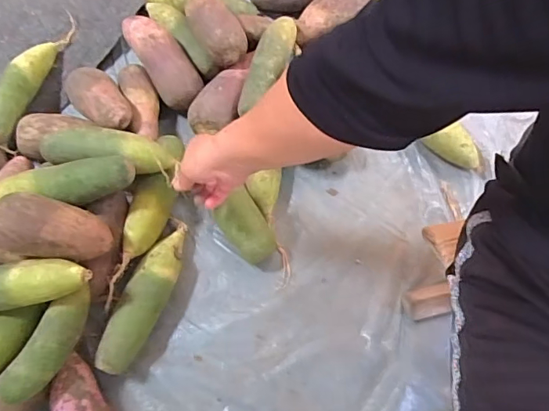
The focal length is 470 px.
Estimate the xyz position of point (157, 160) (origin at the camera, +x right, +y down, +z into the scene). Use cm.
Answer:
(-15.8, -6.0, 63.9)

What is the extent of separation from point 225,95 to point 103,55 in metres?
0.27

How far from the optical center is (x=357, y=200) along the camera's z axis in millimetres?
721

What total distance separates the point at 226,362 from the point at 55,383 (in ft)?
0.69

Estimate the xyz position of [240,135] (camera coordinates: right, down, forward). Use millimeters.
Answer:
(-32, -64, 435)

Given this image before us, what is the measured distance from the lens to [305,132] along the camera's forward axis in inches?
14.30

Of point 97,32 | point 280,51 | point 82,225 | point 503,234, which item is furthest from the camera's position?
point 97,32

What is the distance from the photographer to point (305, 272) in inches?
26.19

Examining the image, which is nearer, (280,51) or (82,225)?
(82,225)

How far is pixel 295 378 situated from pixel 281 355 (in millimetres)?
35

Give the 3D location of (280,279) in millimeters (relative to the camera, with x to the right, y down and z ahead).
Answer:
(9, 106, 664)

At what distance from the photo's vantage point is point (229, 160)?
468 mm

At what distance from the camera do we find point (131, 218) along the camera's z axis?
63.5 centimetres

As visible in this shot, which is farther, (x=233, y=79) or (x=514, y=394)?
(x=233, y=79)

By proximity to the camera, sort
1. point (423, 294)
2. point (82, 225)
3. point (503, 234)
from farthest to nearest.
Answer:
point (423, 294), point (82, 225), point (503, 234)

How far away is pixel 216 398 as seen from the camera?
61.0 centimetres

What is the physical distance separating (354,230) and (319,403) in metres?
0.25

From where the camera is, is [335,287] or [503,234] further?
[335,287]

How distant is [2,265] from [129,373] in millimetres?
211

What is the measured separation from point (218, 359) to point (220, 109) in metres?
0.35

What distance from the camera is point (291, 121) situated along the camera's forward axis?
1.185 feet

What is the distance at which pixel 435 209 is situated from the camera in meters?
0.69

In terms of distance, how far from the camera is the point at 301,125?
1.173ft
